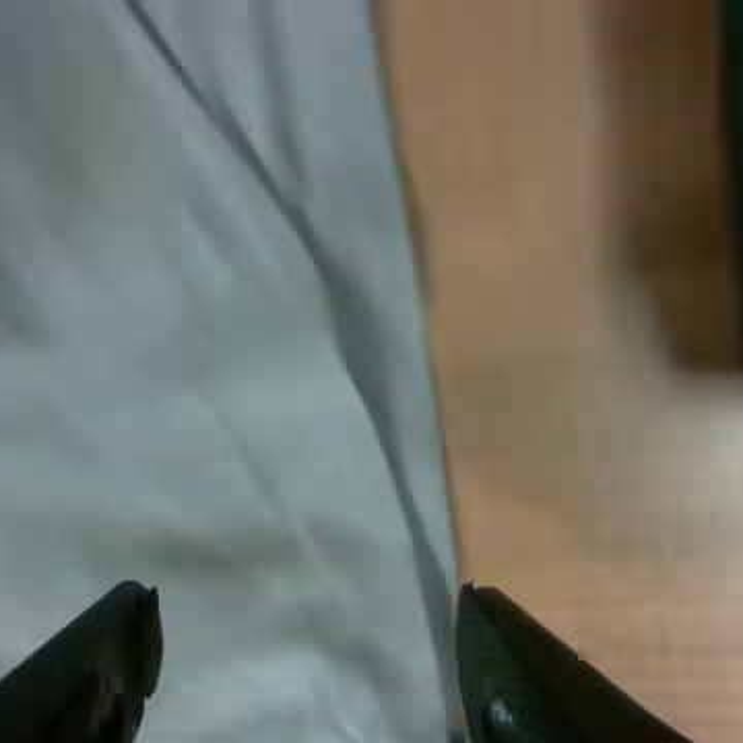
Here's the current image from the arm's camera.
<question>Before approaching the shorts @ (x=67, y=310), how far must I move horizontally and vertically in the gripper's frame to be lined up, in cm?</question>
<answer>Move 5 cm to the left and 2 cm up.</answer>
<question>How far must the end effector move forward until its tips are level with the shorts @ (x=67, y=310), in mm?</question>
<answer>Approximately 68 mm.</answer>
